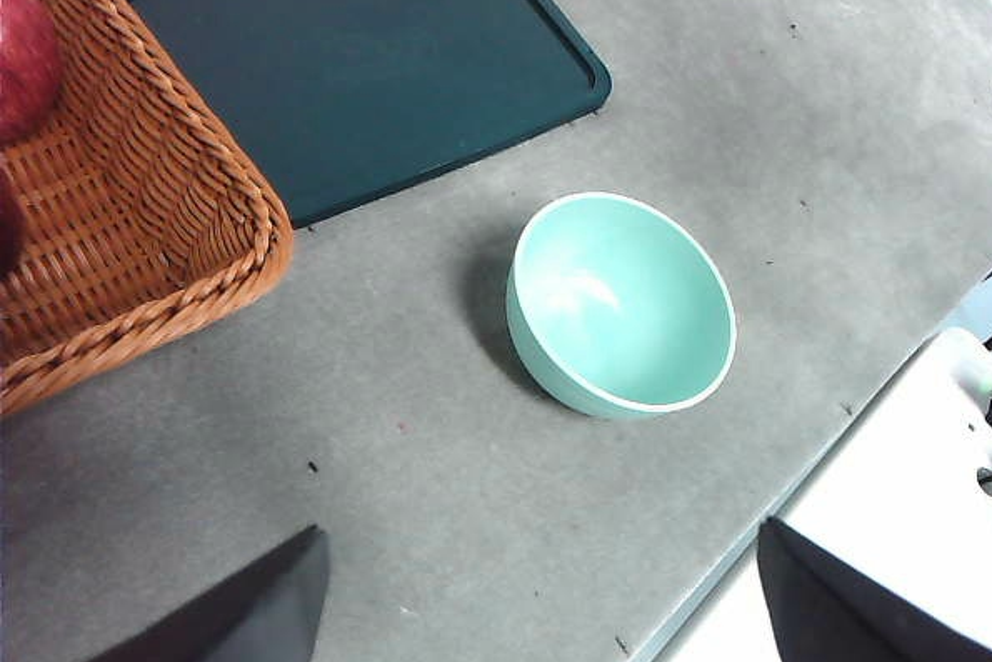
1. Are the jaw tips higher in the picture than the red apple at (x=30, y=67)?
No.
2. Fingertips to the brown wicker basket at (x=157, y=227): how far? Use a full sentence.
Measured at the fingertips, my distance to the brown wicker basket is 27.9 cm.
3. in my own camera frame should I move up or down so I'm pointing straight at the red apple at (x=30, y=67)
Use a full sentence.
Per the wrist feed, pointing the jaws at the red apple at (x=30, y=67) needs a move up.
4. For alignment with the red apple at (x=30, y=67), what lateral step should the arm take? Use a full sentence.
Measured sideways from the fingers, the position of the red apple at (x=30, y=67) is 19.7 cm to the left.
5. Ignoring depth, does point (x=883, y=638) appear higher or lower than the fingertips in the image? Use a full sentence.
In the image, point (x=883, y=638) appears lower than the fingertips.
